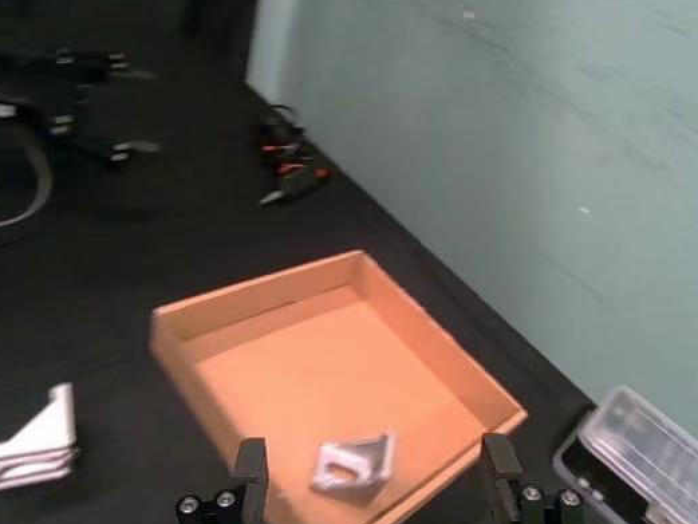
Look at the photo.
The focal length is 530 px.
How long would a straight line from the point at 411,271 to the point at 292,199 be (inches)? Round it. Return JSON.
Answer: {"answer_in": 6}
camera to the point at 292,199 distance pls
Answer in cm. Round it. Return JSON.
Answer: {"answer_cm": 59}
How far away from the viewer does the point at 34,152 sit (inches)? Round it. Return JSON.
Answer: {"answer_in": 15}
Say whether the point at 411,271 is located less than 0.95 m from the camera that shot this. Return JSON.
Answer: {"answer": true}
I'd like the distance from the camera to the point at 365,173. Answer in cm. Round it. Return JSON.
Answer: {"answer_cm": 105}
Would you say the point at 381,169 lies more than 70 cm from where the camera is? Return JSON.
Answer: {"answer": true}
